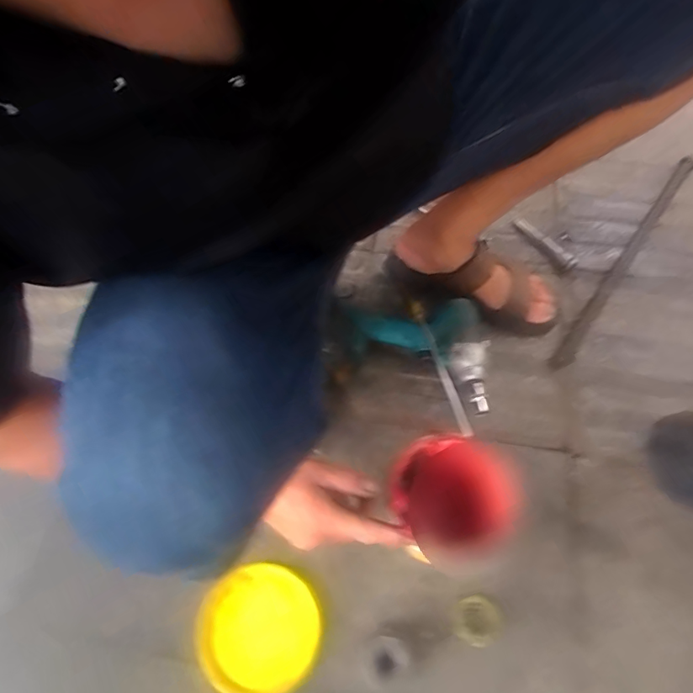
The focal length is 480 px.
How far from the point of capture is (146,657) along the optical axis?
0.518 m

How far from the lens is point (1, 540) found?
2.266ft

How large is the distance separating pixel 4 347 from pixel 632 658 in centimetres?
62.9

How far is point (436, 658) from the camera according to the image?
486 millimetres

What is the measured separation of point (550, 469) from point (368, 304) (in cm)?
34.3

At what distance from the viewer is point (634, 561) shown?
0.526 meters

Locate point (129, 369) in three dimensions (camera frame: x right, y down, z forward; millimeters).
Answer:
(-114, 12, 250)

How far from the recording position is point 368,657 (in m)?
0.486

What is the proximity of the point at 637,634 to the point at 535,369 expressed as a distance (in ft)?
1.035

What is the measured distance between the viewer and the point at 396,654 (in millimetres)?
370

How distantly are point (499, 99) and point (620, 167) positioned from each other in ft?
1.841

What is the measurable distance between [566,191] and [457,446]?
1.820 feet

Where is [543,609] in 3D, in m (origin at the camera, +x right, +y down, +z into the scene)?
(0.208, 0.278, 0.502)

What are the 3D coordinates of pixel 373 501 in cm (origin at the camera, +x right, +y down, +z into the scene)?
(2.7, 15.6, 47.7)

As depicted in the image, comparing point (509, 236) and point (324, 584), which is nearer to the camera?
point (324, 584)

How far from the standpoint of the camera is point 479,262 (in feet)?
2.228

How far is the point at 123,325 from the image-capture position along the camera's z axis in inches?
10.56

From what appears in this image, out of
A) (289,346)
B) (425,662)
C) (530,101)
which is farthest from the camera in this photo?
(425,662)

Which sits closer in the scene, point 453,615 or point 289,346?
point 289,346

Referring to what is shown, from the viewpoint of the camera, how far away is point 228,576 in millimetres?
531

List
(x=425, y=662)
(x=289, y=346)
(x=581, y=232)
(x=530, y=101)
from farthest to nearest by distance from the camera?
(x=581, y=232)
(x=425, y=662)
(x=530, y=101)
(x=289, y=346)

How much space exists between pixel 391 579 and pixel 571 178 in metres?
0.727
